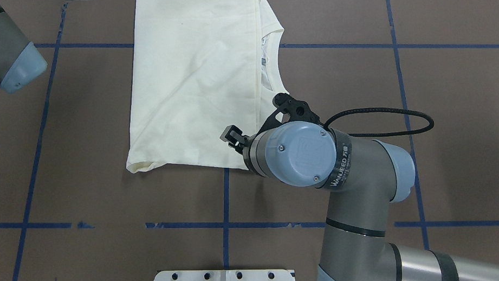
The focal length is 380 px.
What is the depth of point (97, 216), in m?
0.76
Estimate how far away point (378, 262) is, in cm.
46.0
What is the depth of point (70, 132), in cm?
82.3
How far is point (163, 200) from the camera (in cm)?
77.4
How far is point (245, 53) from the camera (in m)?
0.89
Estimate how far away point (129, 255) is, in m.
0.74
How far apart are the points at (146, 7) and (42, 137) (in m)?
0.38
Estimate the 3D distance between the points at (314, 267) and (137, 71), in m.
0.55
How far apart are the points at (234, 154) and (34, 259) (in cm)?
43.7
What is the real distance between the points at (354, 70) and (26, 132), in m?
0.74
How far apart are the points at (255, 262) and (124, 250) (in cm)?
25.6
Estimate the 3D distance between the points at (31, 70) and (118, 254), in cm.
39.5
